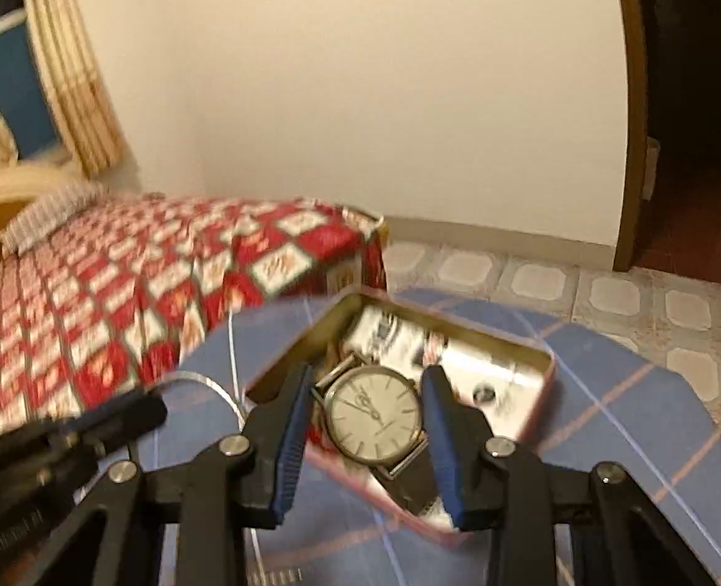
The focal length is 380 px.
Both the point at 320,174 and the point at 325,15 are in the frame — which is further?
the point at 320,174

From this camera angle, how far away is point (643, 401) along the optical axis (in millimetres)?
226

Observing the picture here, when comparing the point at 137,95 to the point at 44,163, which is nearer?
the point at 44,163

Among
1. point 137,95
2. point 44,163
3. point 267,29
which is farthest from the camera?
point 137,95

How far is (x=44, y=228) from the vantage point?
50.78 inches

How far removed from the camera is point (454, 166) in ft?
4.448

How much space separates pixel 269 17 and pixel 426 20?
73.7cm

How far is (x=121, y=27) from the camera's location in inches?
61.18

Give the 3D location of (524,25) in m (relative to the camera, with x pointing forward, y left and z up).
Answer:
(0.877, -0.509, 0.824)

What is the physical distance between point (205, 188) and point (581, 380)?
2535mm

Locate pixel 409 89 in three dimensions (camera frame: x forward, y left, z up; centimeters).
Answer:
(123.9, -17.8, 74.2)

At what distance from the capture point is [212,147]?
2045 mm

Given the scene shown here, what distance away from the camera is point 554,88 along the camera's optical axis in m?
0.962

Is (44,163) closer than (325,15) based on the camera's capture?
No

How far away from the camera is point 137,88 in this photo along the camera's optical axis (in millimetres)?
1804

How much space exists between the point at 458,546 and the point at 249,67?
1914 mm

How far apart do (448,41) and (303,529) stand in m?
1.338

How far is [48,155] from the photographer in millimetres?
1487

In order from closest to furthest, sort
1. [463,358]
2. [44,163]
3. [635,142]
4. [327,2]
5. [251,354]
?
[463,358] < [251,354] < [635,142] < [327,2] < [44,163]

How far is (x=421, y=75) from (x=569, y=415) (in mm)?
1271

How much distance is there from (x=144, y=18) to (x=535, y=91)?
7.562 ft

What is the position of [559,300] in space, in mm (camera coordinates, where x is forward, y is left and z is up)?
(1189, -689, -32)

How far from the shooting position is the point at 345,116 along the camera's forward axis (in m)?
1.454
